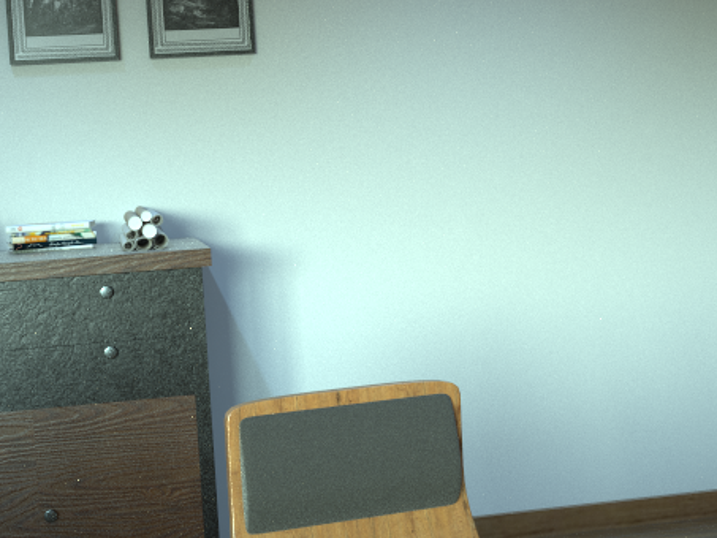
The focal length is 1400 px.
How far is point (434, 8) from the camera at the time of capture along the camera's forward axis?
5195 millimetres

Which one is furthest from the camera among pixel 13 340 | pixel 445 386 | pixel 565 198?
pixel 565 198

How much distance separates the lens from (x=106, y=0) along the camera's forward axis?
4947 mm

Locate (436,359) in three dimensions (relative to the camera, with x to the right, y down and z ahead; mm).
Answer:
(291, 340, 5290)

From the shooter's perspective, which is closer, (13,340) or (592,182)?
(13,340)

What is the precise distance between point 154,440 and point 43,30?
1.55m

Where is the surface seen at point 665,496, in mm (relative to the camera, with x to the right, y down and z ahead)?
(1189, 877, 5480)

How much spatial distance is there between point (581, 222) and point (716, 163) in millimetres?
593

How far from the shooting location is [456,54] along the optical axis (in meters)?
5.22

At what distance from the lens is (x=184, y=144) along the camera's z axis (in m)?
5.06

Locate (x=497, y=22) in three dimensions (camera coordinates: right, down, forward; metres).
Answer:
(0.52, -0.93, 5.24)

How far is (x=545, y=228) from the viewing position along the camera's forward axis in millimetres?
5334

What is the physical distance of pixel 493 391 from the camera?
5.34 meters

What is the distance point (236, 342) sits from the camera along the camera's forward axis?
515 centimetres

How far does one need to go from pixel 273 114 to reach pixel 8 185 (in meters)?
0.98

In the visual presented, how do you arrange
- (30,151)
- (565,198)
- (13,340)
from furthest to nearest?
(565,198) > (30,151) > (13,340)

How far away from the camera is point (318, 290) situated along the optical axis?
519 cm

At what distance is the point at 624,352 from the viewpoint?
5430 millimetres

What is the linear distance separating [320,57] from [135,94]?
688mm

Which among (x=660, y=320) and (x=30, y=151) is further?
(x=660, y=320)

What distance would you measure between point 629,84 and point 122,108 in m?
1.92

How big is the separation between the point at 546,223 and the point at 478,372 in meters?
0.62

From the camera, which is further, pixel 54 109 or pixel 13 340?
pixel 54 109
